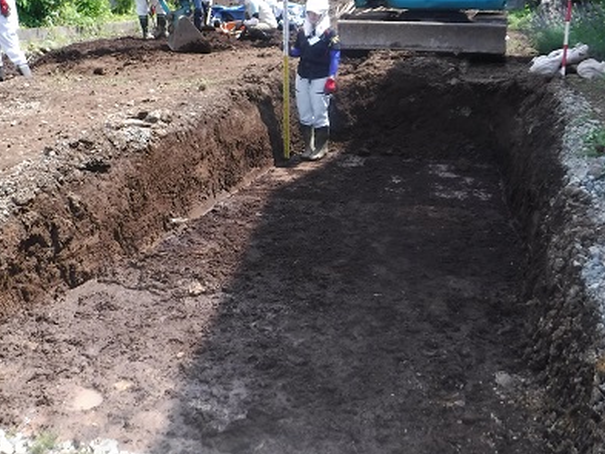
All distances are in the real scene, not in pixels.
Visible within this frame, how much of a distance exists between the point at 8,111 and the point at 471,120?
5.77 meters

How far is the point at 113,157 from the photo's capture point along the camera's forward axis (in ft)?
21.8

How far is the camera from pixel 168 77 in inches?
392

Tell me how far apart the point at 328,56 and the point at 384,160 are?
159 centimetres

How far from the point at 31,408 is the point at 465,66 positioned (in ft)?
26.2

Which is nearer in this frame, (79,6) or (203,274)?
(203,274)

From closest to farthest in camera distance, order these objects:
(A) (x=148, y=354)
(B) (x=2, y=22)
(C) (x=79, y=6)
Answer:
(A) (x=148, y=354), (B) (x=2, y=22), (C) (x=79, y=6)

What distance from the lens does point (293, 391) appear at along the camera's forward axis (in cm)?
469

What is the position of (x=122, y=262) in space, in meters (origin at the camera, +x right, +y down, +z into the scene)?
(-1.56, 0.31, 6.47)

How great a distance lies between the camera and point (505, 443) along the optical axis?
4.23m

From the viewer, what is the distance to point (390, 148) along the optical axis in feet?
33.5

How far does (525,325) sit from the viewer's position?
546 centimetres

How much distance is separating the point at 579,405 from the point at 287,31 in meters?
6.07

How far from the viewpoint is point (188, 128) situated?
7718 mm

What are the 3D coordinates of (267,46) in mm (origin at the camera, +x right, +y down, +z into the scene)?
(-639, -3234, 13532)

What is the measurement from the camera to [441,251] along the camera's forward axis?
22.5ft

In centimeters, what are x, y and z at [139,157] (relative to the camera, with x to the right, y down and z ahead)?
(-151, -64, 690)

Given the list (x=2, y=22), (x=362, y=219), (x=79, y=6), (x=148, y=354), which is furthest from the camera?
(x=79, y=6)

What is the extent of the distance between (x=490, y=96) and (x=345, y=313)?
5.26 meters

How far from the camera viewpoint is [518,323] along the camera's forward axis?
5.55 meters

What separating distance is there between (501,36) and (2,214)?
296 inches

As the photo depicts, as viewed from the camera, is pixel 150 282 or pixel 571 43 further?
pixel 571 43

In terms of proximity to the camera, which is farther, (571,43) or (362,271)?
(571,43)
